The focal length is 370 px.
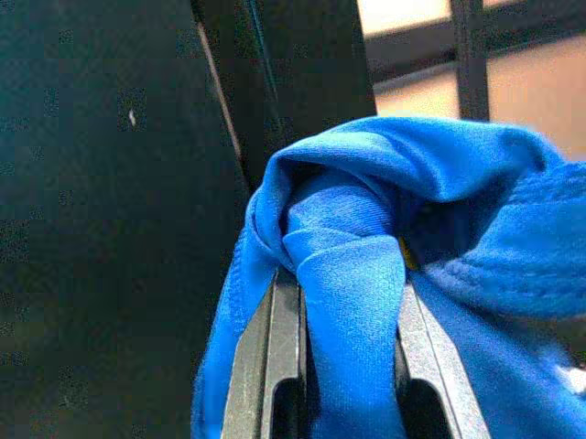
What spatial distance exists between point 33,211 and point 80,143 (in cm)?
6.1

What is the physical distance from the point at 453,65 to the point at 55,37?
486 mm

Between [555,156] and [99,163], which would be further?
[99,163]

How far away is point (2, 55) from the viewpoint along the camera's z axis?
0.232 metres

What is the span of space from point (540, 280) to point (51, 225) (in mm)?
300

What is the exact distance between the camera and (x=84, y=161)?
10.41 inches

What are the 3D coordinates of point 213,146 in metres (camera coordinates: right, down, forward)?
(-0.060, -0.054, 0.285)

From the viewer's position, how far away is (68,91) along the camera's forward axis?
249 mm

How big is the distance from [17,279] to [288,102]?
0.244 meters

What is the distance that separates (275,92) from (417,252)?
0.720ft

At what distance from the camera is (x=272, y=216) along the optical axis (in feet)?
0.309

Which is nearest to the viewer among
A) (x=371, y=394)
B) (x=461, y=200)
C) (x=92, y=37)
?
(x=371, y=394)

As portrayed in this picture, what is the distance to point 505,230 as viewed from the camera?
7.9cm

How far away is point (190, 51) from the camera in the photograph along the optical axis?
26.3 cm

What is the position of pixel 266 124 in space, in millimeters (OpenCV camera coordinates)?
(-19, -72, 290)

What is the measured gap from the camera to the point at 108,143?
0.265 m

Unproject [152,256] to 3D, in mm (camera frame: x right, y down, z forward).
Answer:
(-112, 32, 296)

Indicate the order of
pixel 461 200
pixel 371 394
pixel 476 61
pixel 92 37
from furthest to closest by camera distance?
1. pixel 476 61
2. pixel 92 37
3. pixel 461 200
4. pixel 371 394

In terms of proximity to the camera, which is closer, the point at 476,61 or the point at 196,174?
the point at 196,174

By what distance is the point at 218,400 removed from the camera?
0.092 meters

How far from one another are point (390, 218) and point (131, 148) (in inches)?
9.25

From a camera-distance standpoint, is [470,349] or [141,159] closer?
[470,349]

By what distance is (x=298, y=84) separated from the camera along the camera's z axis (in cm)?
28.6
